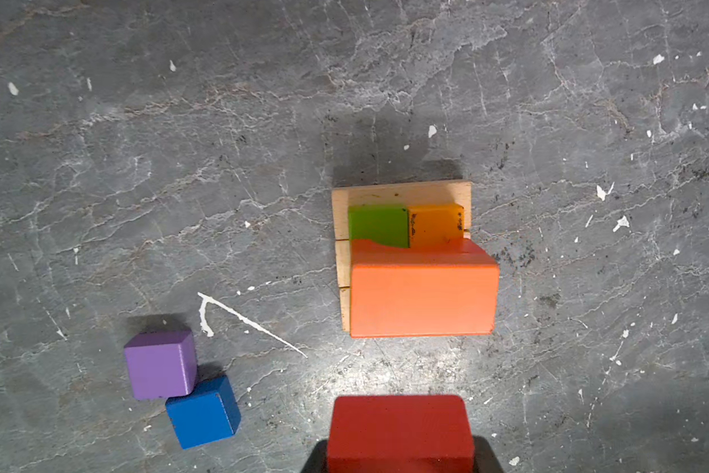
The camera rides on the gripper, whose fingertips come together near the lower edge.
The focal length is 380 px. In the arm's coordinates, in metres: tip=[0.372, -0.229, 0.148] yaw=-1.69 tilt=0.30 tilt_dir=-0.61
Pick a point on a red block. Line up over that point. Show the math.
Red block: pixel (396, 424)
Spot straight below the gripper: (399, 467)
Offset right in the picture ≈ -0.002 m
Offset up in the picture ≈ 0.017 m
Picture right, in the arm's axes = (cos(yaw), sin(yaw)) = (cos(-1.69), sin(-1.69)) = (-0.119, -0.993)
Picture up, in the arm's axes = (-sin(yaw), cos(yaw)) = (0.993, -0.119)
Move = offset right × picture right + offset up × picture up = -0.002 × (-0.119, -0.993) + 0.017 × (0.993, -0.119) = (0.017, 0.000) m
New position = tip + move = (0.372, -0.229) + (0.017, 0.000) = (0.389, -0.229) m
Distance to move = √(0.017² + 0.000²) = 0.017 m
Lined up already (within 0.02 m)? 0.017 < 0.02, so yes
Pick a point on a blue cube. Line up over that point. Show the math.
Blue cube: pixel (203, 413)
Spot straight below the gripper: (399, 467)
Offset right in the picture ≈ -0.092 m
Offset up in the picture ≈ -0.060 m, ignoring height (the point only appears above the landing spot because of the viewpoint)
Picture right, in the arm's axes = (cos(yaw), sin(yaw)) = (cos(-1.69), sin(-1.69)) = (-0.119, -0.993)
Picture up, in the arm's axes = (-sin(yaw), cos(yaw)) = (0.993, -0.119)
Move = offset right × picture right + offset up × picture up = -0.092 × (-0.119, -0.993) + (-0.060) × (0.993, -0.119) = (-0.049, 0.098) m
New position = tip + move = (0.372, -0.229) + (-0.049, 0.098) = (0.323, -0.131) m
Distance to move = √((-0.049)² + 0.098²) = 0.110 m
Lined up already (within 0.02 m)? 0.110 ≥ 0.02, so no
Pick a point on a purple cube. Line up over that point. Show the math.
Purple cube: pixel (159, 365)
Spot straight below the gripper: (399, 467)
Offset right in the picture ≈ -0.111 m
Offset up in the picture ≈ -0.030 m, ignoring height (the point only appears above the landing spot because of the viewpoint)
Picture right, in the arm's axes = (cos(yaw), sin(yaw)) = (cos(-1.69), sin(-1.69)) = (-0.119, -0.993)
Picture up, in the arm's axes = (-sin(yaw), cos(yaw)) = (0.993, -0.119)
Move = offset right × picture right + offset up × picture up = -0.111 × (-0.119, -0.993) + (-0.030) × (0.993, -0.119) = (-0.017, 0.114) m
New position = tip + move = (0.372, -0.229) + (-0.017, 0.114) = (0.355, -0.115) m
Distance to move = √((-0.017)² + 0.114²) = 0.115 m
Lined up already (within 0.02 m)? 0.115 ≥ 0.02, so no
